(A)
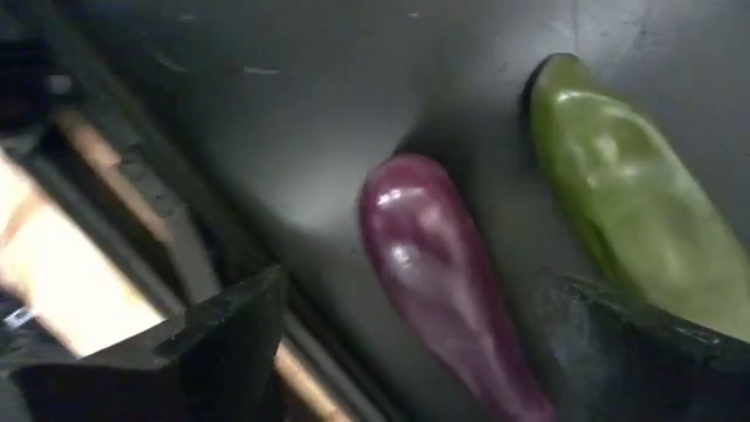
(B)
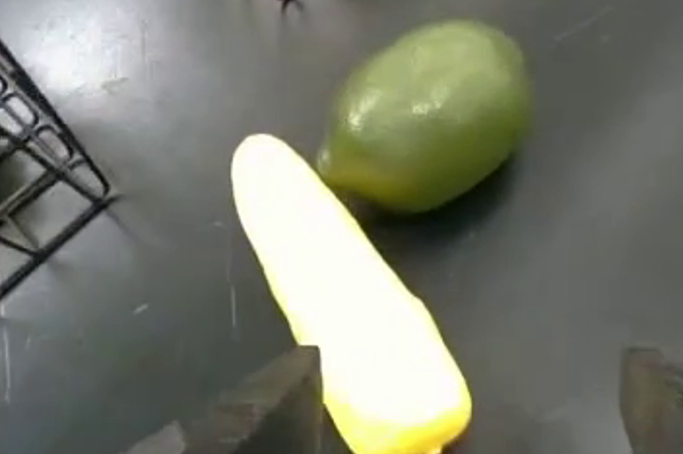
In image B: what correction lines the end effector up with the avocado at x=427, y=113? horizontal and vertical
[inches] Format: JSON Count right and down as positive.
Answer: {"right_in": -0.3, "down_in": -1.3}
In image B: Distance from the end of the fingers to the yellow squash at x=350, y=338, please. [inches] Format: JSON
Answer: {"answer_in": 2.7}
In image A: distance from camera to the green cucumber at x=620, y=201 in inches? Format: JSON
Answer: {"answer_in": 4.6}
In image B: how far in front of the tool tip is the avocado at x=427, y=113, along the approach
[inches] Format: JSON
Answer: {"answer_in": 3.8}
